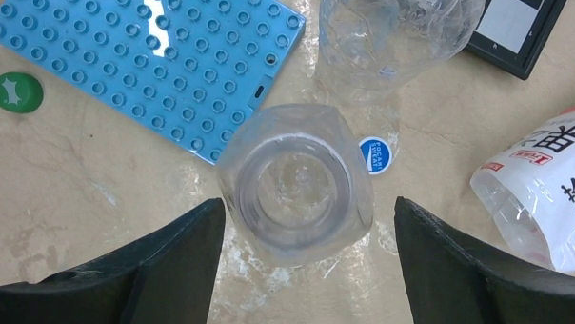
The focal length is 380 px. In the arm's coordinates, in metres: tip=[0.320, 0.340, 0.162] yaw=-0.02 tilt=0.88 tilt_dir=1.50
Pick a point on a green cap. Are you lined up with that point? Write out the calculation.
Green cap: at (22, 94)
Going straight down, the gripper lands at: (298, 184)
Offset right in the image ≈ -0.201 m
Offset up in the image ≈ 0.066 m
Image right, in the arm's axes = (cos(yaw), sin(yaw)) = (cos(-0.02), sin(-0.02)) = (1.000, -0.020)
Image up, in the arm's axes = (-sin(yaw), cos(yaw)) = (0.020, 1.000)
Move = offset right * image right + offset up * image up = -0.201 * (1.000, -0.020) + 0.066 * (0.020, 1.000) = (-0.200, 0.070) m
New position = tip + move = (0.320, 0.340) + (-0.200, 0.070) = (0.120, 0.410) m
Length of the move = sqrt((-0.200)^2 + 0.070^2) = 0.212 m
Lined up (within 0.02 m)? 0.212 >= 0.02, so no
